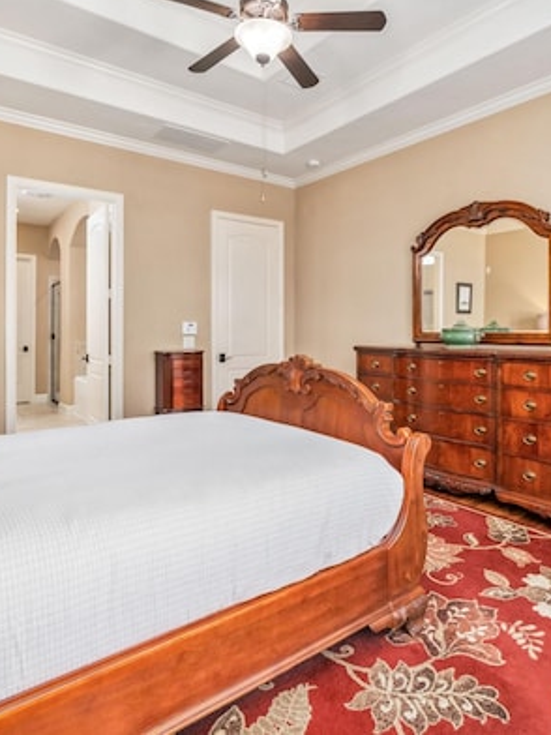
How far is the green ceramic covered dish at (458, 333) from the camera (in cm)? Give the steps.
Edges: (440, 332), (482, 334)
Actual size ≈ 31.0 cm
Size in the image = √((482 - 440)² + (334 - 332)²) = 42 px
Focal length ≈ 500 px
Distance = focal length × actual size / size in the image = 500 × 31.0 / 42 = 369.0 cm
